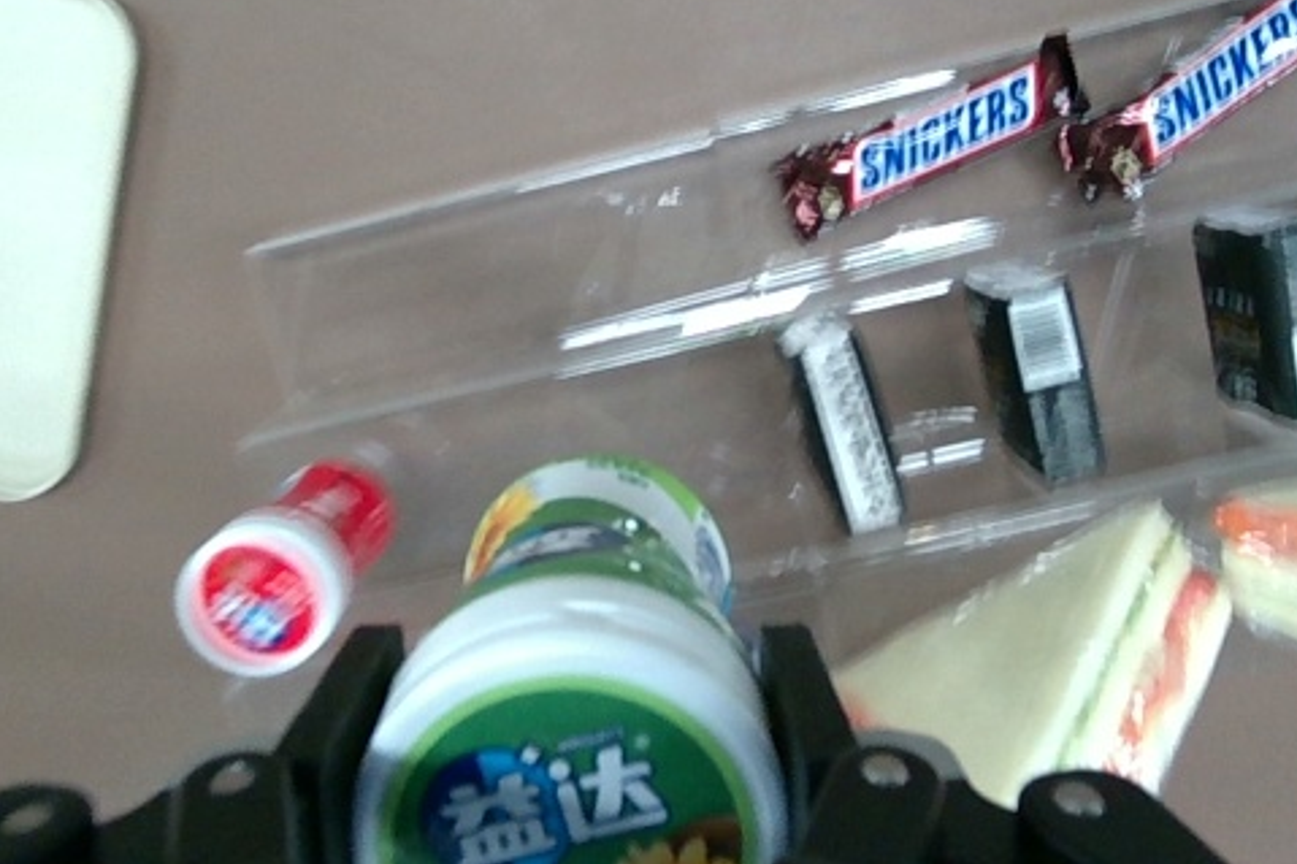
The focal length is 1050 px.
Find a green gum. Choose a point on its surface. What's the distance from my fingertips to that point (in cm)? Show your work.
Where the fingertips would meet: at (590, 663), depth ≈ 15.5 cm
Green gum: at (569, 811), depth ≈ 12.2 cm
Ahead = object depth − fingertip depth = 12.2 − 15.5 = -3.3 cm
Right of the fingertips ≈ 0.0 cm
Down from the fingertips ≈ 0.6 cm
Distance = √(ahead² + right² + down²) = √((-3.3)² + 0.0² + 0.6²) = 3.4 cm
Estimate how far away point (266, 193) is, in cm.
52.0
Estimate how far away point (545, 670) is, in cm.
12.1
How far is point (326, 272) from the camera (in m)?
0.52
